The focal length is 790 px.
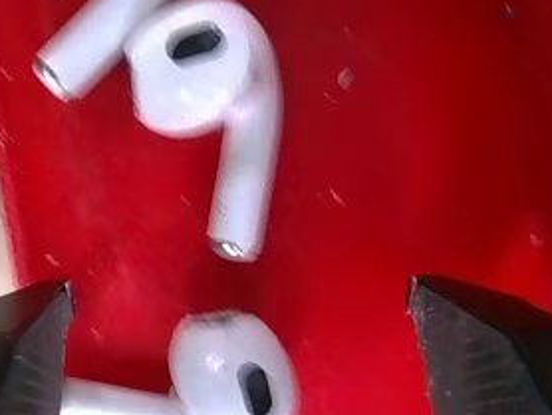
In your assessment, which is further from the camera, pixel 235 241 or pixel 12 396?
pixel 235 241

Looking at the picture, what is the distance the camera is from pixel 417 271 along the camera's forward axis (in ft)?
0.384

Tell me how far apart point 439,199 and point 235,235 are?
1.22 inches

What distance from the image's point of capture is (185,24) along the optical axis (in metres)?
0.101

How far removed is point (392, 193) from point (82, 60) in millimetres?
48

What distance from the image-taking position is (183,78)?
101 millimetres

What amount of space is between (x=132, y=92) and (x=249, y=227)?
25 mm

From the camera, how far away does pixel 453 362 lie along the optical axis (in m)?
0.093

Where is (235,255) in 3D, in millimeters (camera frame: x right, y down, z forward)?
(-6, 7, 112)

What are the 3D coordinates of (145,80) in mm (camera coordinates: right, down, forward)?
(-17, -17, 102)

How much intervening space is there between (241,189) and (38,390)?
0.040 m

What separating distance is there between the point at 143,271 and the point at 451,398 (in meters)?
0.046

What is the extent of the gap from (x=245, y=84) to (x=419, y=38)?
0.029m

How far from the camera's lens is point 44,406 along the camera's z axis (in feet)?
0.287

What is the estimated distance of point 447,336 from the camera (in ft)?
0.312

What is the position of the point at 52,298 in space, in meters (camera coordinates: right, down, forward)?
(-0.029, 0.012, 0.098)

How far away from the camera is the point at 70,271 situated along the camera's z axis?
0.112 meters

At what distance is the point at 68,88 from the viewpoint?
0.342 ft

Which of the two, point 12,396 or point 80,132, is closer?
point 12,396

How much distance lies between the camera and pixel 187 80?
0.101 meters
